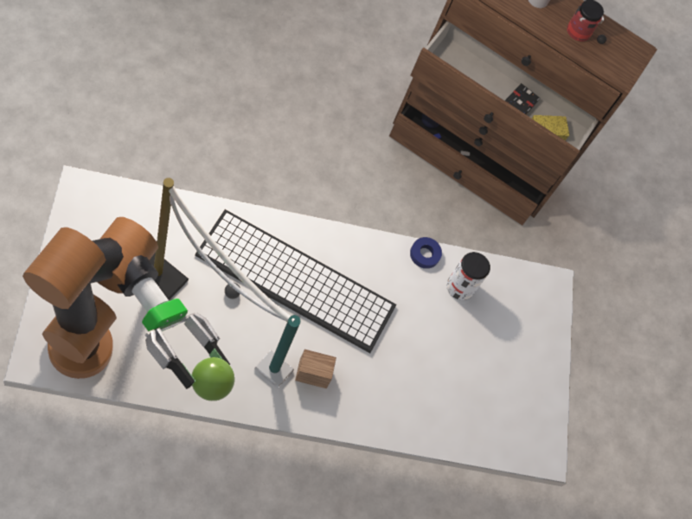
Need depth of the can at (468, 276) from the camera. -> The z-distance from the camera to the can at (468, 276) is 2.41 m.
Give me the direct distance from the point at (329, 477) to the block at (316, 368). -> The distance separating the point at (329, 477) and the block at (316, 368) is roughly 0.95 m.
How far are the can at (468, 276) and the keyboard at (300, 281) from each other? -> The can at (468, 276) and the keyboard at (300, 281) are 0.36 m apart.
